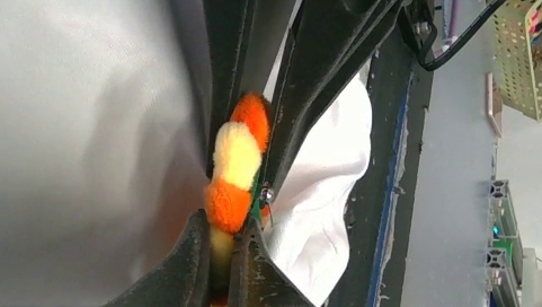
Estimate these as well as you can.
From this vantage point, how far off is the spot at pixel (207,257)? Approximately 4.2 in.
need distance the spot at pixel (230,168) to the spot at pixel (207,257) Approximately 1.1 in.
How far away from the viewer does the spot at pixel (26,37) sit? Approximately 4.8 in.
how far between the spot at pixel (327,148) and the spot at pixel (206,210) Approximately 4.4 in.
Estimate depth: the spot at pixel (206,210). Approximately 5.1 in.
